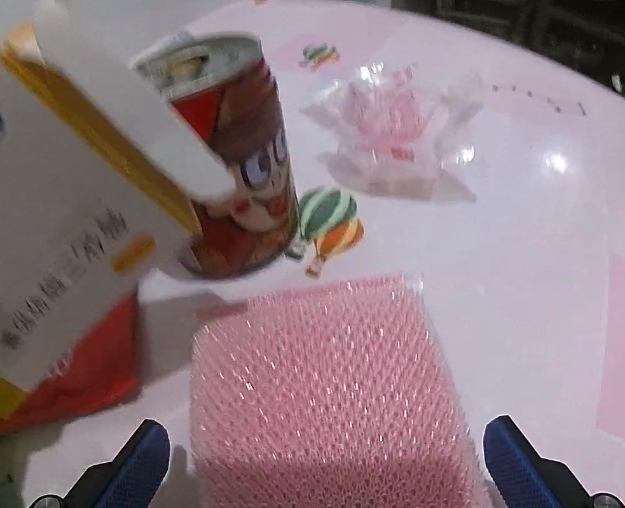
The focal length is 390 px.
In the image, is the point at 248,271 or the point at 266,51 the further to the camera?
the point at 266,51

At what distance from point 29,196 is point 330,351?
0.102m

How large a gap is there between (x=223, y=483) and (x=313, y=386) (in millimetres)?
43

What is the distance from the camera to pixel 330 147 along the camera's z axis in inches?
8.45

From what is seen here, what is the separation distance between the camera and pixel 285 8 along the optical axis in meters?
0.388

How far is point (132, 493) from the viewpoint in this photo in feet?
0.247

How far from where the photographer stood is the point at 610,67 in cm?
78.0

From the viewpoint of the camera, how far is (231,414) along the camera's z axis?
118 mm

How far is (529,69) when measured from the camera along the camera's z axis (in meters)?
0.250

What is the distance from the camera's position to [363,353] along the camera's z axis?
0.125 meters

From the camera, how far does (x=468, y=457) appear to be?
0.100 m

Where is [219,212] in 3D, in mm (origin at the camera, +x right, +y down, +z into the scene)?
(-33, -15, 136)

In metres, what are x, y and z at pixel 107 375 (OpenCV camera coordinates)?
(-0.083, 0.046, 0.136)

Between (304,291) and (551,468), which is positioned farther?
(304,291)

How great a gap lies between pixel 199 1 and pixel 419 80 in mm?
396

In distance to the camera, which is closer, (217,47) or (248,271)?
(217,47)

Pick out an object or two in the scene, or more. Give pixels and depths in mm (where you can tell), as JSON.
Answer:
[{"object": "clear plastic wrapper", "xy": [394, 135]}, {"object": "pink mesh sponge pack", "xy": [337, 446]}, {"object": "red packet", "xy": [89, 370], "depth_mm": 139}, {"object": "red can", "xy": [241, 154], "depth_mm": 123}]

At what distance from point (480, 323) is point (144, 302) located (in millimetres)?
145
